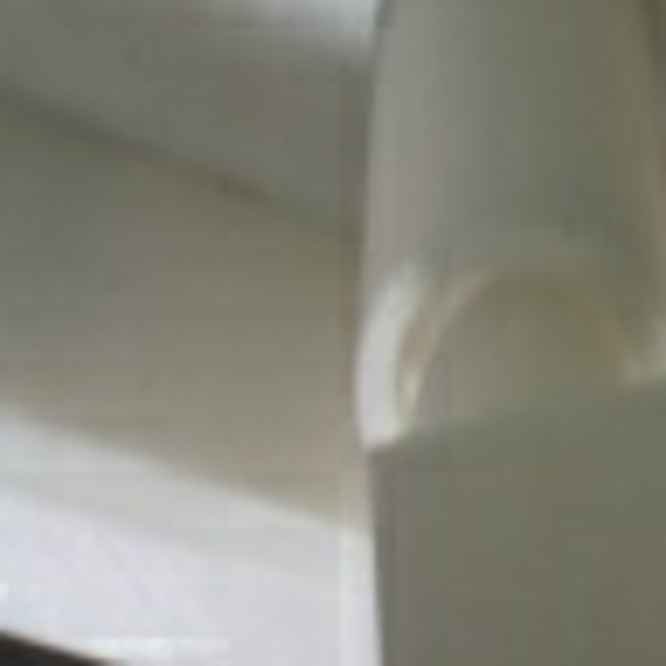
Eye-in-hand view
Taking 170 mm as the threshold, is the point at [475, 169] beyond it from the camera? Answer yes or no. no
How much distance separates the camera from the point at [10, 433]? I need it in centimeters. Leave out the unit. 12.1
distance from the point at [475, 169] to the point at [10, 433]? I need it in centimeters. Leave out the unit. 5.3
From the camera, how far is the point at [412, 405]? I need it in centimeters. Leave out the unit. 10.8
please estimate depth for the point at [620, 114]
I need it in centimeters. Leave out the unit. 10.6
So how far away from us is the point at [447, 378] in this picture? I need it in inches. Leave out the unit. 4.0
